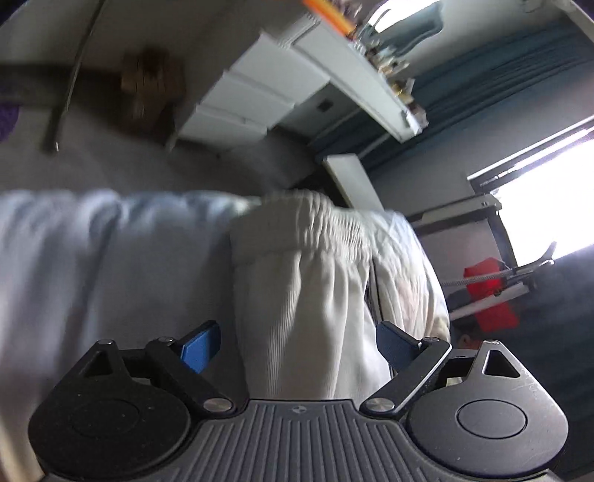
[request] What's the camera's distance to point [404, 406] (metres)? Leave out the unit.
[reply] 0.062
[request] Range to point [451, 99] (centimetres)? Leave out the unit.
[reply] 143.2
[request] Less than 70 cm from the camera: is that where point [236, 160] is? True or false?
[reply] false
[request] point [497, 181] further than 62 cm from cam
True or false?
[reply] true
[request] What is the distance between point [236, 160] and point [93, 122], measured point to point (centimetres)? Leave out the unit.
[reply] 72.4
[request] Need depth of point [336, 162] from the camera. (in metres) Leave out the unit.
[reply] 1.111
